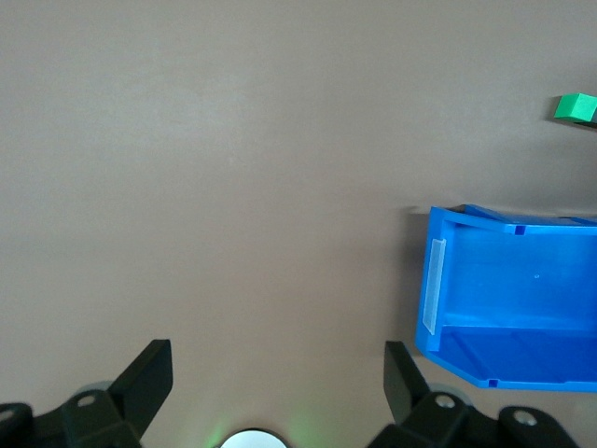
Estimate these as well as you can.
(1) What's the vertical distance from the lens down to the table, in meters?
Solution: 0.599 m
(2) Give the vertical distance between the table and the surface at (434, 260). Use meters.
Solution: 0.054 m
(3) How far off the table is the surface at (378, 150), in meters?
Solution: 0.000 m
